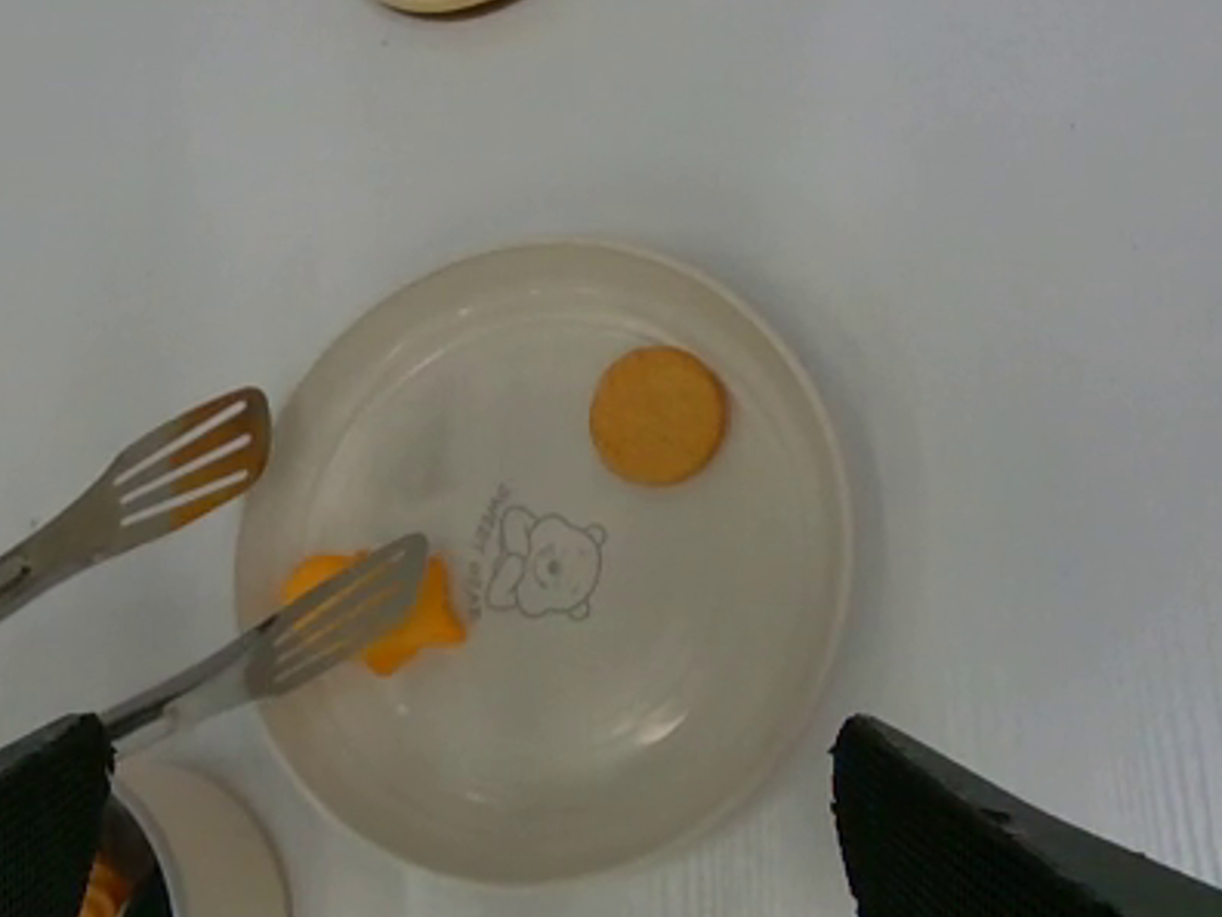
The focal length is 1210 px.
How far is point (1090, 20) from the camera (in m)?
0.352
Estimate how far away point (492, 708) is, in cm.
38.1
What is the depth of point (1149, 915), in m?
0.087
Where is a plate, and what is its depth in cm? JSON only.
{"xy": [637, 677], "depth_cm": 36.4}
